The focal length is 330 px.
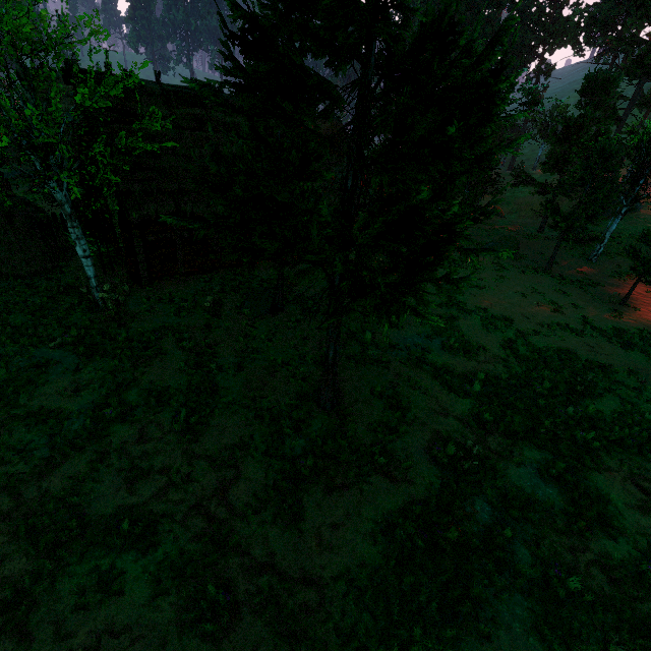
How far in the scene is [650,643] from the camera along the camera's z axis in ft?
18.1

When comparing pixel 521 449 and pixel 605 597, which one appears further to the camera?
pixel 521 449

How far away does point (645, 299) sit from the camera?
22.1m

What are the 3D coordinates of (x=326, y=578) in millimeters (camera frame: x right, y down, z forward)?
(9, 4632, 5965)

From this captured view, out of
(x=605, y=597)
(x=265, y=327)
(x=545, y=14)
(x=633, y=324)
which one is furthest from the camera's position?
(x=545, y=14)

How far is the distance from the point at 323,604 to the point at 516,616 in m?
3.38

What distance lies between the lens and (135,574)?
19.4 feet

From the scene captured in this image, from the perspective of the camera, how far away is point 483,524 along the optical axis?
697cm

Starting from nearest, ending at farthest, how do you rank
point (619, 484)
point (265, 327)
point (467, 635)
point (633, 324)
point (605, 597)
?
point (467, 635), point (605, 597), point (619, 484), point (265, 327), point (633, 324)

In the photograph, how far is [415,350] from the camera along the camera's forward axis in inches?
527

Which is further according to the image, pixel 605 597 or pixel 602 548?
pixel 602 548

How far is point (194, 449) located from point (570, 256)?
33.0m

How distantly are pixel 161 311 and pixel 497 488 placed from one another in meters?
13.2

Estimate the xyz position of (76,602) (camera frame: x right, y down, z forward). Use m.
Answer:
(-4.19, 4.67, 5.48)

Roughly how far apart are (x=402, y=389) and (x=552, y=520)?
4584 millimetres

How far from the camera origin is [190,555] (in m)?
6.10

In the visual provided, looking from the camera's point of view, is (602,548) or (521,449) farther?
(521,449)

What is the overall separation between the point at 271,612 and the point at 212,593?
109cm

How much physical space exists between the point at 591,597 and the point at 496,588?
5.10 ft

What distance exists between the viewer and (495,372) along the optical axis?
12.8 meters

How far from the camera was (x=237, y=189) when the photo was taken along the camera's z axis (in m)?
5.43

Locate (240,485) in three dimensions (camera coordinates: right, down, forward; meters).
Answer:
(-1.93, 3.64, 7.40)

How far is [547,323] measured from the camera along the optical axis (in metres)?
16.9
